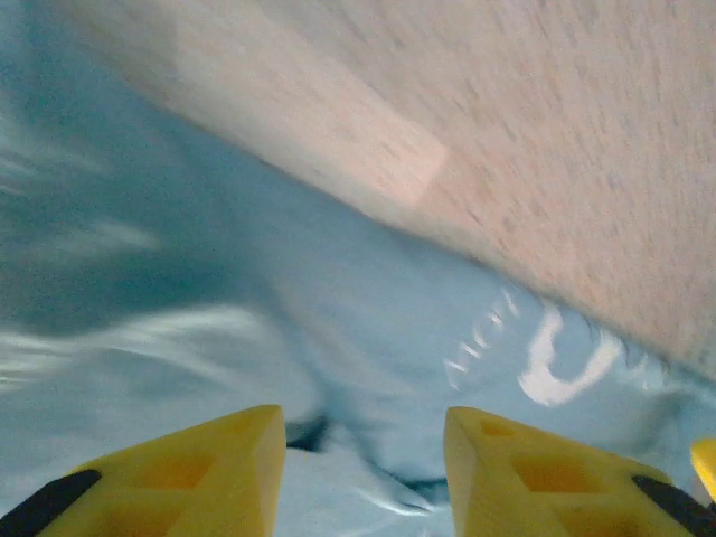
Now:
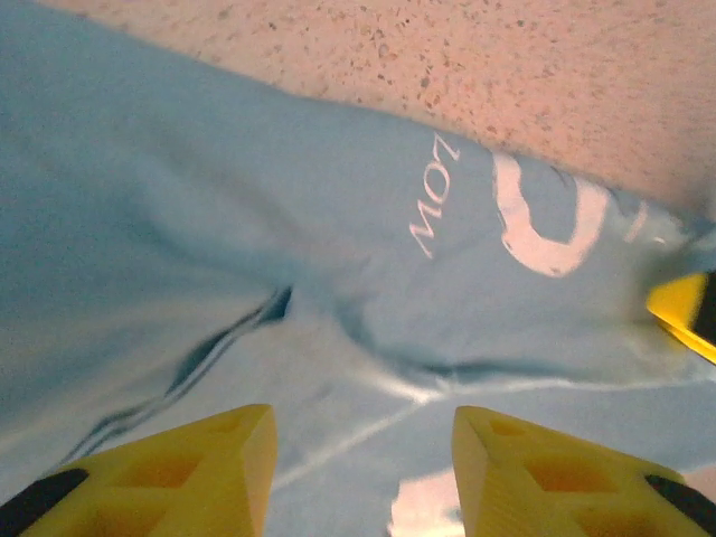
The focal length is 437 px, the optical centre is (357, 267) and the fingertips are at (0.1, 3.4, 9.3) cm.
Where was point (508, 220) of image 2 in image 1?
[531, 363]
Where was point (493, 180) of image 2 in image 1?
[536, 333]
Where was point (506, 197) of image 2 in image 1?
[539, 345]
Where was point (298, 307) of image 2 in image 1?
[328, 433]
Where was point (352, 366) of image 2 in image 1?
[356, 484]
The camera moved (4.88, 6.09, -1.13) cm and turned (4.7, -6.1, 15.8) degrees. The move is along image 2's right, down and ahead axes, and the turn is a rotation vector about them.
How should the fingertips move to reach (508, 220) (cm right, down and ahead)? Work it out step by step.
In image 1: (531, 363)
Lens distortion: small
Corrected for the turn = (531, 363) rotated by (-4.7, 6.1, -15.8) degrees = (617, 345)
Shift in y = 345 - 220 = 125 px
Pixels from centre = 345 - 267 = 78 px
Depth = (focal length × move down - pixels from centre × move ahead) / shift = (437 × 6.09 - 78 × (-1.13)) / 125 = (2661.33 - (-88.14)) / 125 = 2749.47 / 125 = 22.0 cm
Right of the camera = (x - centre x) × depth / focal length = (508 - 357) × 22.0 / 437 = 7.6 cm
Down from the camera = (y - centre y) × depth / focal length = (220 - 267) × 22.0 / 437 = -2.4 cm
Offset = (right, down, depth) - fingertips = (7.6, -2.4, 22.0) - (0.1, 3.4, 9.3) = (7.5, -5.8, 12.7) cm
Between the fingers? no
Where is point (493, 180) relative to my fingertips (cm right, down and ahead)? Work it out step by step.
In image 1: (536, 333)
Lens distortion: small
Corrected for the turn = (536, 333) rotated by (-4.7, 6.1, -15.8) degrees = (612, 313)
Shift in y = 313 - 180 = 133 px
Pixels from centre = 313 - 267 = 46 px
Depth = (focal length × move down - pixels from centre × move ahead) / shift = (437 × 6.09 - 46 × (-1.13)) / 133 = (2661.33 - (-51.98)) / 133 = 2713.31 / 133 = 20.4 cm
Right of the camera = (x - centre x) × depth / focal length = (493 - 357) × 20.4 / 437 = 6.3 cm
Down from the camera = (y - centre y) × depth / focal length = (180 - 267) × 20.4 / 437 = -4.1 cm
Offset = (right, down, depth) - fingertips = (6.3, -4.1, 20.4) - (0.1, 3.4, 9.3) = (6.2, -7.5, 11.1) cm
Between the fingers? no
